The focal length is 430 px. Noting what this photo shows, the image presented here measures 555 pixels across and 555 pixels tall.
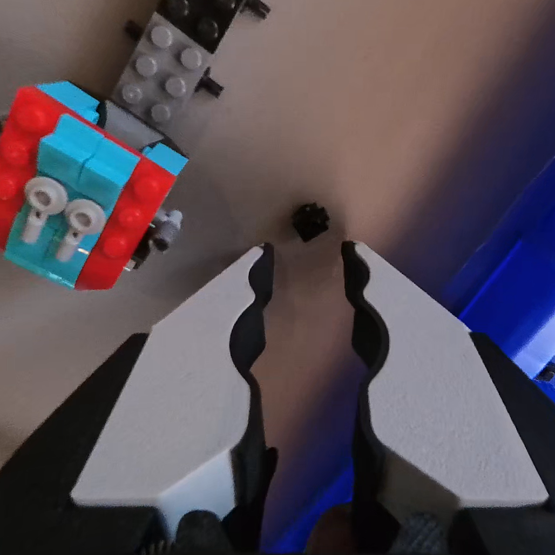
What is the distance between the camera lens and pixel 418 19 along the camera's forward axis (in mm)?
124

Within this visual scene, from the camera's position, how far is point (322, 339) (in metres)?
0.176

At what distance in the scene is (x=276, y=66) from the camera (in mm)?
129

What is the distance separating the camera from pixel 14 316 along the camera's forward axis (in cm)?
16.6

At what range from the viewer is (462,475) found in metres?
0.064

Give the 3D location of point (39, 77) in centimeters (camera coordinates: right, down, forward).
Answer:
(-6.6, -5.6, 13.0)

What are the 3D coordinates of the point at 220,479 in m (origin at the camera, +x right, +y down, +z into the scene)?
(-0.009, 0.032, 0.068)

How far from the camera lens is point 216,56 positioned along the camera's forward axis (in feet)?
0.421

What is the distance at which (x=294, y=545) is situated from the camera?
0.233 metres

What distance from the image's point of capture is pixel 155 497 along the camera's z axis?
0.064 m

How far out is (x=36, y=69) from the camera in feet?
0.423
